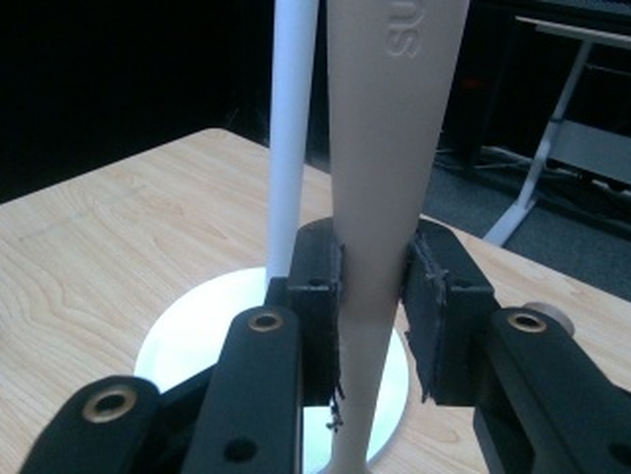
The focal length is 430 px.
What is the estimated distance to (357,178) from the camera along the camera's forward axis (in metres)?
0.080

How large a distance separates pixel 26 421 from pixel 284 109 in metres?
0.277

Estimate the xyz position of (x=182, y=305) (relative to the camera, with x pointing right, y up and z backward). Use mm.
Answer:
(-115, -59, -377)

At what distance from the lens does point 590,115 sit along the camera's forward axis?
168.3 cm

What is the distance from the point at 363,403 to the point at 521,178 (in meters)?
2.161

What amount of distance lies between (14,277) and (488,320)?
0.461 m

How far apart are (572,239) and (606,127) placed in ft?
1.572

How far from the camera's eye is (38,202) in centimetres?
51.0

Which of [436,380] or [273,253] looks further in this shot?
[273,253]

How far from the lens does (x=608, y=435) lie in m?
0.048

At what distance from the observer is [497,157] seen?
6.992 feet

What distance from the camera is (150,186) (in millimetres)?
555

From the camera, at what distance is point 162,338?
346 mm

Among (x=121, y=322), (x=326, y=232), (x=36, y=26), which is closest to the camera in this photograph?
(x=326, y=232)

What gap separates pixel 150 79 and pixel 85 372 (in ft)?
4.518

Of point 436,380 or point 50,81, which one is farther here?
point 50,81

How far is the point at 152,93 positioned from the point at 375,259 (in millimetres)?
1622

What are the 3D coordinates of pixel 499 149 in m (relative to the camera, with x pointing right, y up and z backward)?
(0.937, 0.446, -2.141)

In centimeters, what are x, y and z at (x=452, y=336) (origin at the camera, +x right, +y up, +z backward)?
(2.4, -1.8, -7.5)

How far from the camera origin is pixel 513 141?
82.14 inches

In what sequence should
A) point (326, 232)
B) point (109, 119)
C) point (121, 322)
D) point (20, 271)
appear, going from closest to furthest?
1. point (326, 232)
2. point (121, 322)
3. point (20, 271)
4. point (109, 119)

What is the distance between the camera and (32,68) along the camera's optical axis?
1.195m

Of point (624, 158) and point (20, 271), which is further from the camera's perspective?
point (624, 158)
